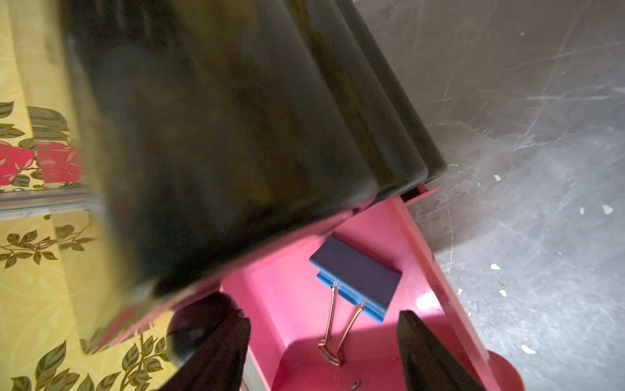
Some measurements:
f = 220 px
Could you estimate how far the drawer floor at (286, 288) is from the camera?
18.3 centimeters
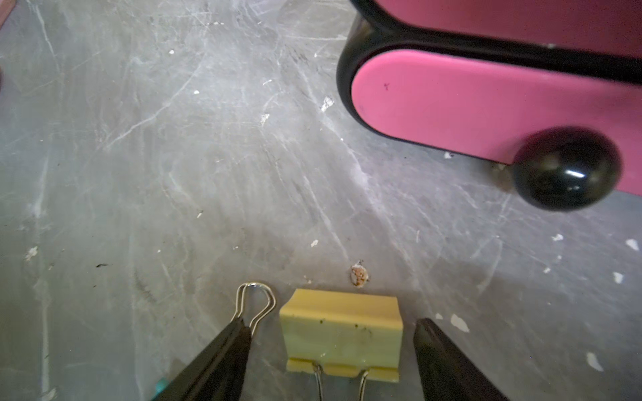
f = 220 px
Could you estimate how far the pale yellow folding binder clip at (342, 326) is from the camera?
9.0 centimeters
